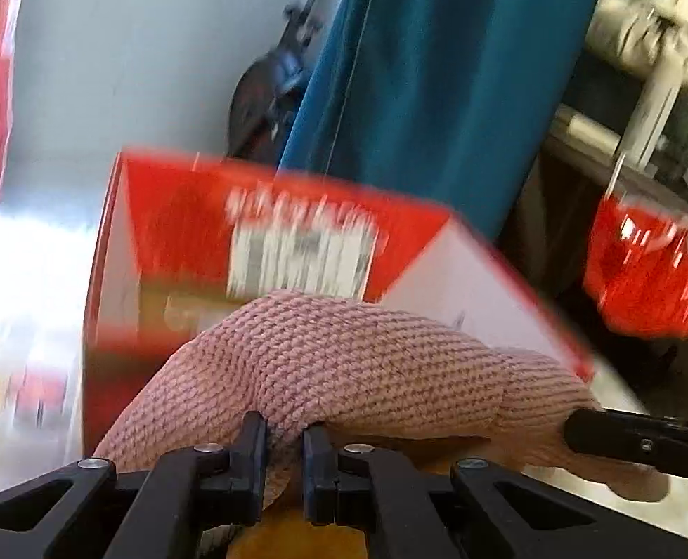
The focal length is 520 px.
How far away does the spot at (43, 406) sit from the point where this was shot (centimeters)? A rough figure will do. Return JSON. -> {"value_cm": 30}
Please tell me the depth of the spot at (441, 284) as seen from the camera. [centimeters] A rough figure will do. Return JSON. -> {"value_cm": 47}
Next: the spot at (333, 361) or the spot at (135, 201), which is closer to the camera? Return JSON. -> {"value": "spot at (333, 361)"}
